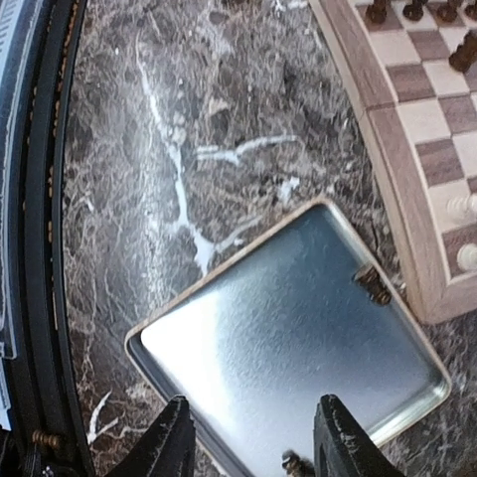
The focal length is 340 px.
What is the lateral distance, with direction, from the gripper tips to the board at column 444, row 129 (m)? Close to 0.127 meters to the right.
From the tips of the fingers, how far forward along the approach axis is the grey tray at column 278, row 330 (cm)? Something like 10.9 centimeters.
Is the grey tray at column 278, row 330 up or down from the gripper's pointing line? Move the gripper down.
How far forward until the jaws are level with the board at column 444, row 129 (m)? The board at column 444, row 129 is 0.146 meters ahead.
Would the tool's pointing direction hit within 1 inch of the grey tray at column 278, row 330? nope
